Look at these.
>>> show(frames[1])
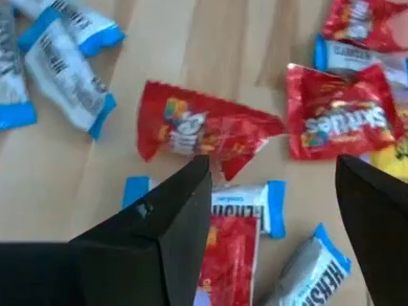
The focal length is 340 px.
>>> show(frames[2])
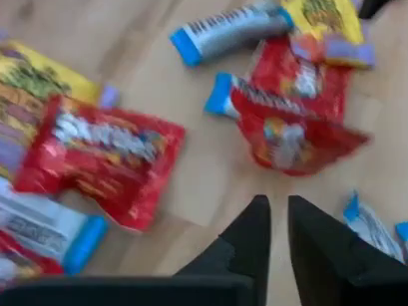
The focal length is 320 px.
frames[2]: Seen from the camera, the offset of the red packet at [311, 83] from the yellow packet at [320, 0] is 0.5 inches left, 2.9 inches down and 1.2 inches back.
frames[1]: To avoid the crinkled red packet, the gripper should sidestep right.
